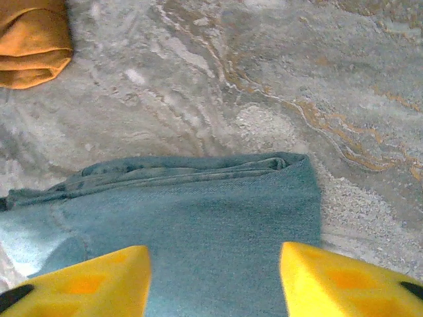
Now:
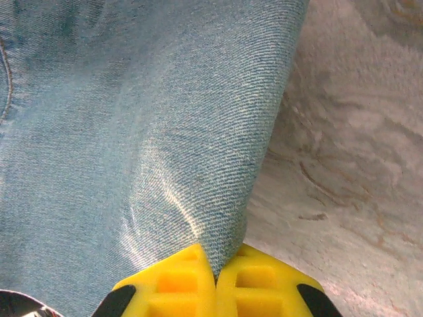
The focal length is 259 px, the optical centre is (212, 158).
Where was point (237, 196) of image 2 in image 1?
moved
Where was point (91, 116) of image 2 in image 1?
hidden
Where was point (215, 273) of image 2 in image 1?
on the gripper
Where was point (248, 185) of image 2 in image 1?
moved
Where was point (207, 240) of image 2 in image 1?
moved
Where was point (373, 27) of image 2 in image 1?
[329, 168]
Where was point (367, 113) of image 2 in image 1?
[340, 253]
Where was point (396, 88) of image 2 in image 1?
[362, 229]
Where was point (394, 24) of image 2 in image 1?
[349, 166]
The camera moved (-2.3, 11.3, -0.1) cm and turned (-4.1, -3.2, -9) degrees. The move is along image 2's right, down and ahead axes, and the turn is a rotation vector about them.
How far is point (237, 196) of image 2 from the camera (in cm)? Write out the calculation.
Same point in image 1: it moved, so can't triangulate
Depth by eye ≈ 7.9 cm
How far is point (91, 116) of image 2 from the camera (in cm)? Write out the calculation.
Same point in image 1: hidden, so can't triangulate
Depth by eye ≈ 20.5 cm
